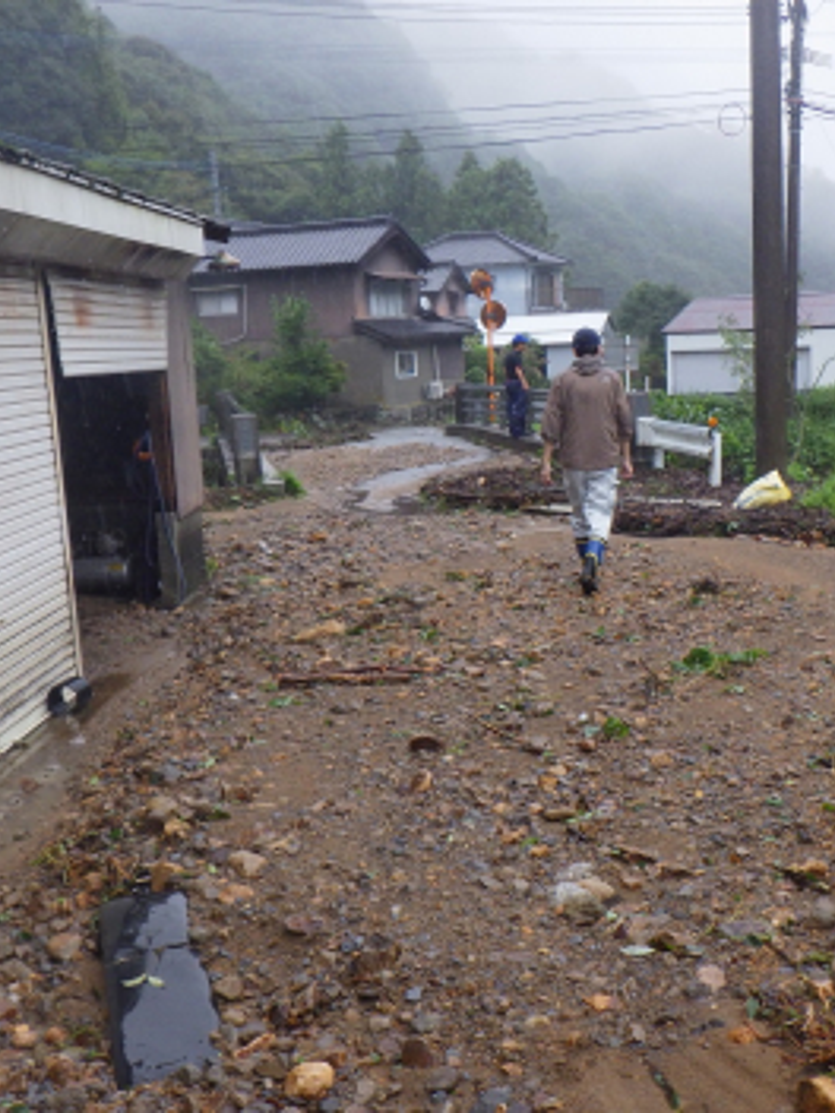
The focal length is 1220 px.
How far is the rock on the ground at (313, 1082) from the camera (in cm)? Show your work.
Edges: (285, 1080), (335, 1080)
Physical size ~ 13.3 cm
Size in the image = 335 - 285 = 50 px
Distance = focal length * physical size / size in the image = 1220 * 13.3 / 50 = 324.5 cm
